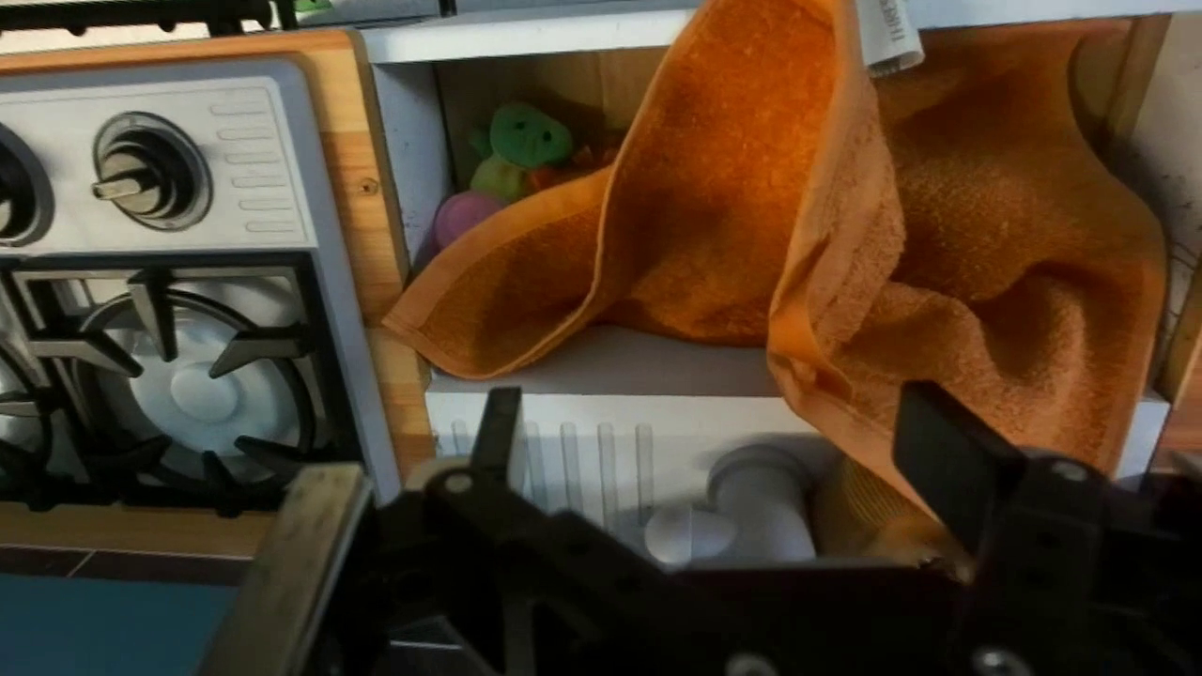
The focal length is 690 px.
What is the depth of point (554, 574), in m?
0.09
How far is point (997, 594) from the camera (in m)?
0.09
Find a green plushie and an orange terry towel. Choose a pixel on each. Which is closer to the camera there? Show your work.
Green plushie: at (523, 144), depth ~ 34.2 cm
Orange terry towel: at (886, 228), depth ~ 25.3 cm
Compare the depths: 25.3 < 34.2
Answer: orange terry towel
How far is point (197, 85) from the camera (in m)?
0.28
